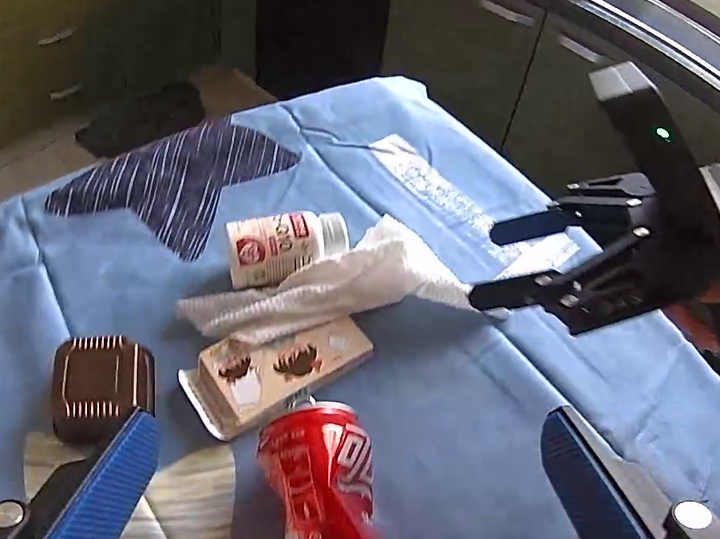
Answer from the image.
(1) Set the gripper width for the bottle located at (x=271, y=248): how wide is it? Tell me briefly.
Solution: To fit around the bottle located at (x=271, y=248), the fingers should spread 42 mm.
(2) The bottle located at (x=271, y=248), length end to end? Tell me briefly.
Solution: The maximum extent of the bottle located at (x=271, y=248) is roughly 82 mm.
